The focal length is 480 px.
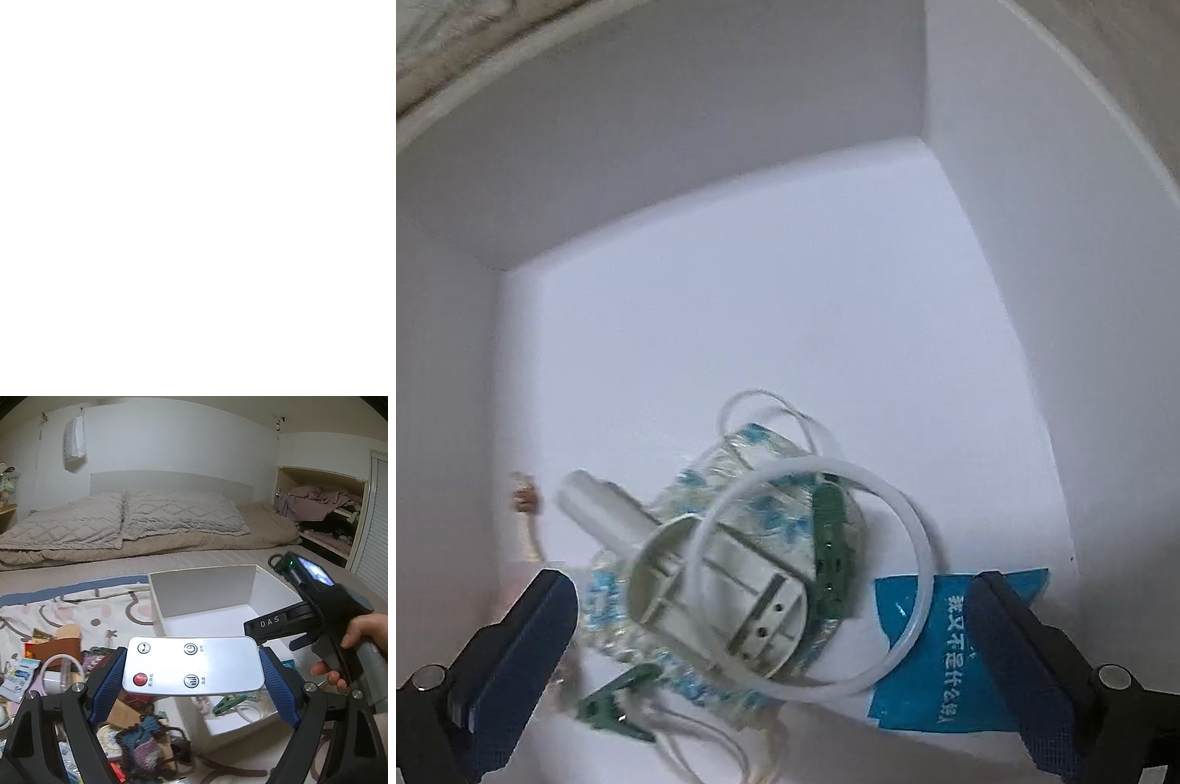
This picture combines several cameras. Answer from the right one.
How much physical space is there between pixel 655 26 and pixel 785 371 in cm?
14.9

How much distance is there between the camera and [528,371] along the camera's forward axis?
210 mm

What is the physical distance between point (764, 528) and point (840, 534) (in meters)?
0.029

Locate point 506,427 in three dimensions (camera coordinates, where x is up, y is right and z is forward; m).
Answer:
(-0.015, -0.138, 0.205)

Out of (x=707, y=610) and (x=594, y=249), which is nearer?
(x=707, y=610)

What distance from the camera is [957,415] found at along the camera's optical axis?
0.186 metres

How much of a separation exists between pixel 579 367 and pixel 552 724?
174 millimetres

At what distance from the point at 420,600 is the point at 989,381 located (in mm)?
259

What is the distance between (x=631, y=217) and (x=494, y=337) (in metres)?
0.097

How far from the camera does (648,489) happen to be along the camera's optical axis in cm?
18.7

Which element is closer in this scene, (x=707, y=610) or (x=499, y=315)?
(x=707, y=610)

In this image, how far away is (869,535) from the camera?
0.177 m

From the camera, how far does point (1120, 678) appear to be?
57mm

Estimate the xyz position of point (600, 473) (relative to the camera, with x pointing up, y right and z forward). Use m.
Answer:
(-0.034, -0.081, 0.192)

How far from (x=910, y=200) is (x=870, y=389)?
0.098 meters

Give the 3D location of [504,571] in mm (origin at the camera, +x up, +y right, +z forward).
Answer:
(-86, -139, 193)

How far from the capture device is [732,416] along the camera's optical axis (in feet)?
0.627

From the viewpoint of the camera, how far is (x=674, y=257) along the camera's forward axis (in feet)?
0.710

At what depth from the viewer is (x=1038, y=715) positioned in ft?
0.206

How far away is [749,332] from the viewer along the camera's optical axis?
0.202m
